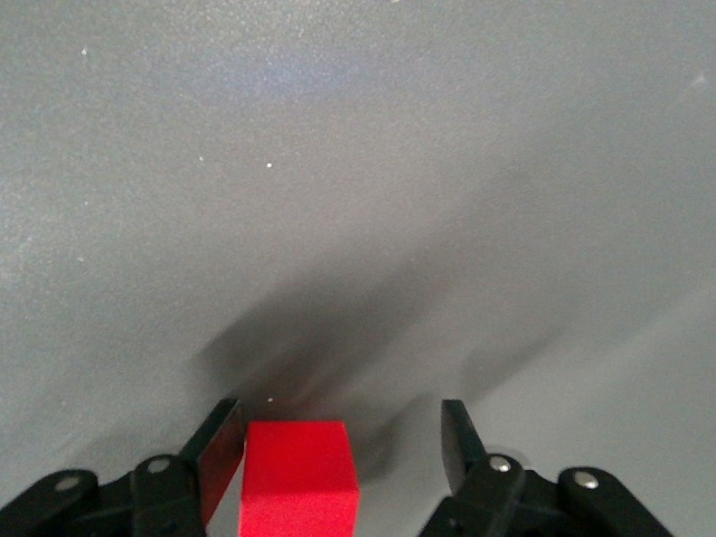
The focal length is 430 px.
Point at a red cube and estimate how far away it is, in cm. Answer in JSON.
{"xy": [298, 479], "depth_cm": 12.5}
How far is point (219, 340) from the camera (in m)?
0.142
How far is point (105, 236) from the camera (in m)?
0.126
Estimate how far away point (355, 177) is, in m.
0.137
